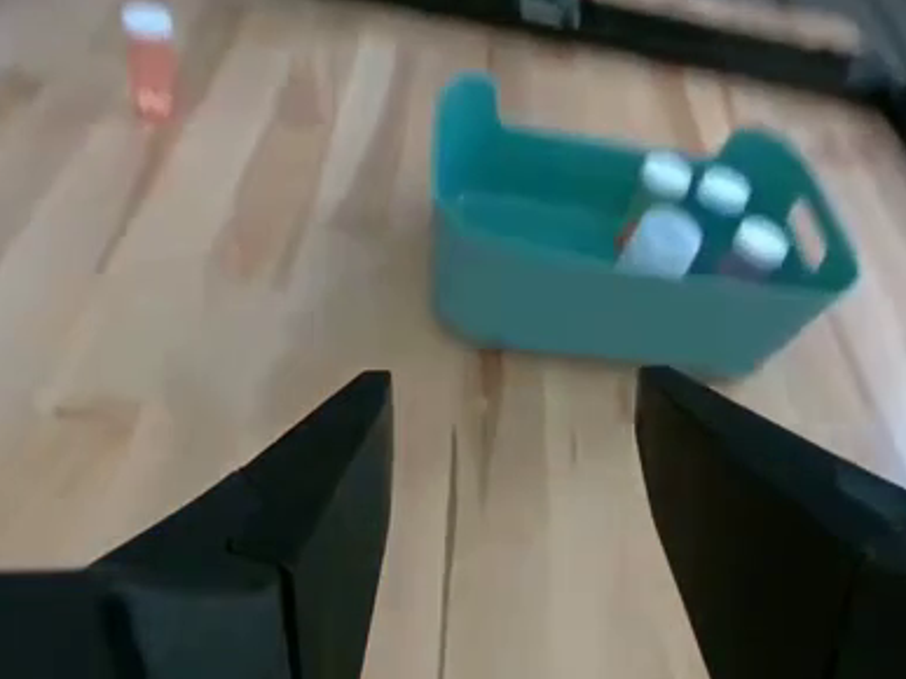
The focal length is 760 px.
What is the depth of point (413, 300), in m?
0.385
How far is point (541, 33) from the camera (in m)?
0.624
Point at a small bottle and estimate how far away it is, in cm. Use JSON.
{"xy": [143, 15], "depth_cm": 42.9}
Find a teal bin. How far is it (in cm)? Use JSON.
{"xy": [534, 188], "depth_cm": 45.0}
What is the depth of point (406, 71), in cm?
55.0
